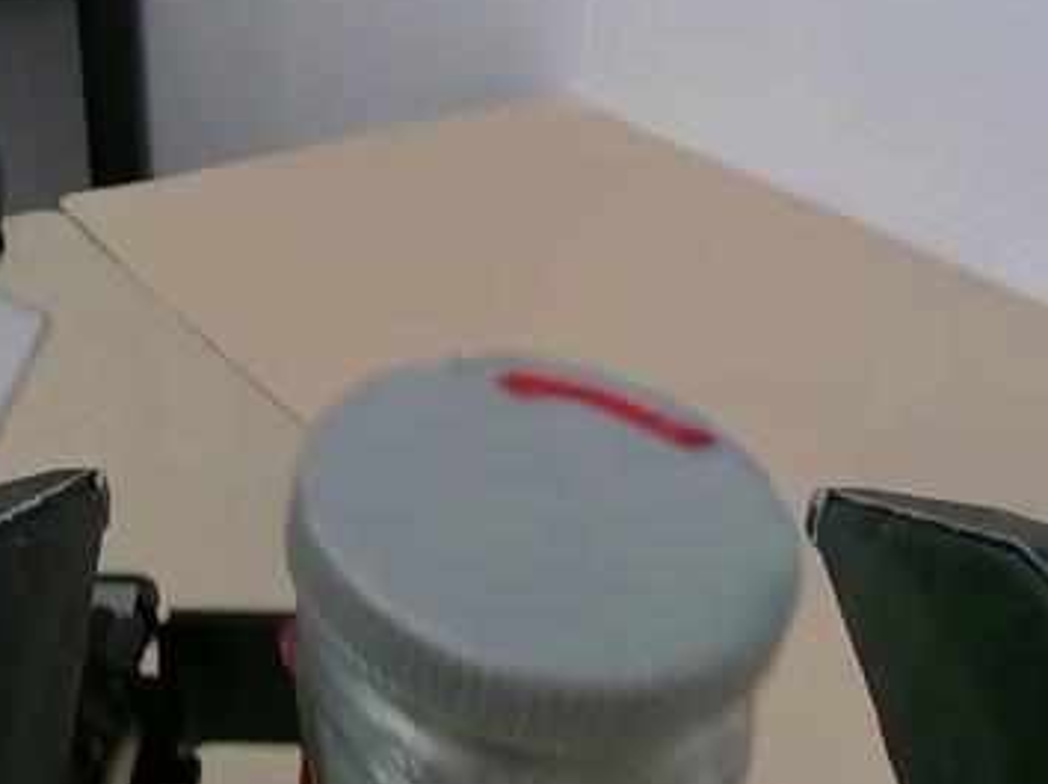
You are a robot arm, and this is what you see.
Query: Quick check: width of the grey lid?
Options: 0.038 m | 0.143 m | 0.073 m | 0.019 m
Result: 0.038 m
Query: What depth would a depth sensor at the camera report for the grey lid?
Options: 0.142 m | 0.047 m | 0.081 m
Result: 0.081 m
